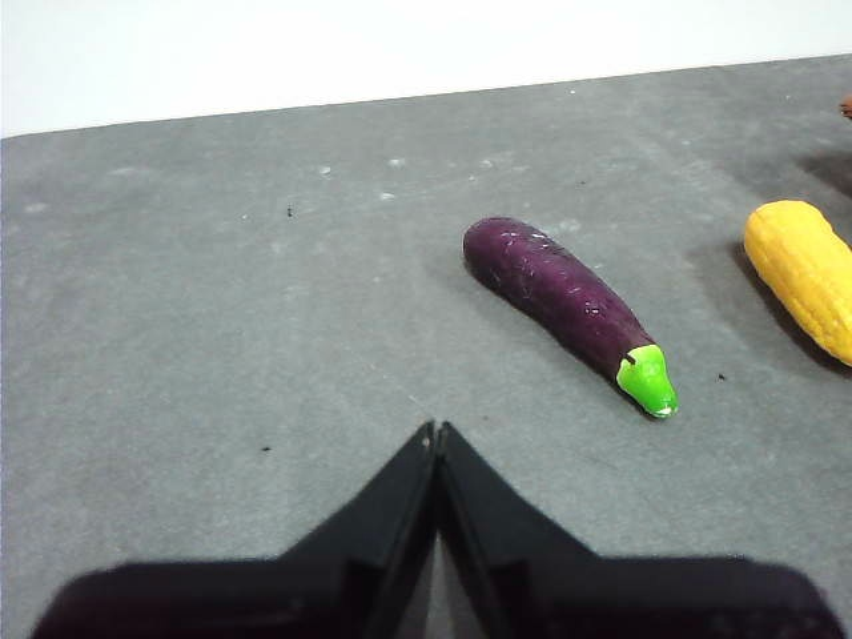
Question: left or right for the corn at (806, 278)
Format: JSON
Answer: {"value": "right"}

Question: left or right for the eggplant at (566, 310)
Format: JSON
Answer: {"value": "right"}

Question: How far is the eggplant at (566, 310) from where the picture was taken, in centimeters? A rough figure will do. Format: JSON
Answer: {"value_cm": 31}

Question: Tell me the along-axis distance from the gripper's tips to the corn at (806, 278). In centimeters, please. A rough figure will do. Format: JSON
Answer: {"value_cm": 18}

